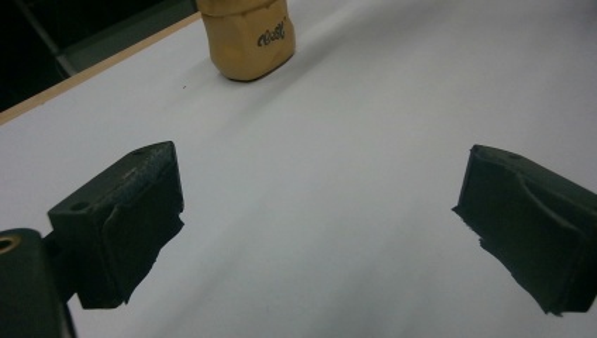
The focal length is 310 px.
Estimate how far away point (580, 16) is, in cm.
26.7
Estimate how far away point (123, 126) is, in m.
0.274
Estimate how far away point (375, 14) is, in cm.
34.1
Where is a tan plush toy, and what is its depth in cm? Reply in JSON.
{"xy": [249, 28], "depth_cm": 25.3}
